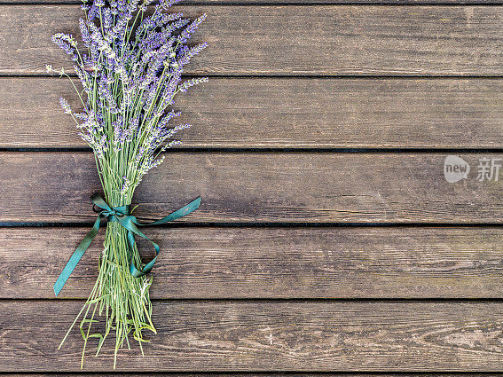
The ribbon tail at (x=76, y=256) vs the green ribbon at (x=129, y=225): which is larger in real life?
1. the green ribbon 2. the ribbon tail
1. the green ribbon
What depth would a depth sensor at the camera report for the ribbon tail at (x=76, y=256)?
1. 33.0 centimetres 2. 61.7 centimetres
2. 61.7 centimetres
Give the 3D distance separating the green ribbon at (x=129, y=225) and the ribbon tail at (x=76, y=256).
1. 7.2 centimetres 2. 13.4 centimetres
1. 7.2 centimetres
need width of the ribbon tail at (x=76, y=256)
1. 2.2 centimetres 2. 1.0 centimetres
2. 1.0 centimetres
